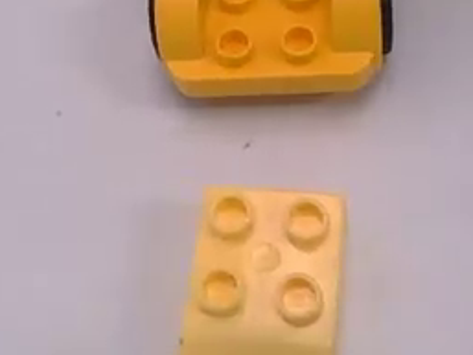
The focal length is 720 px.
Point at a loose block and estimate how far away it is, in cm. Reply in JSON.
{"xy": [262, 352], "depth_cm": 14.5}
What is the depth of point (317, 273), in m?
0.150
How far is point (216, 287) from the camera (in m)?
0.151
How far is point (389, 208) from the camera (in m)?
0.176
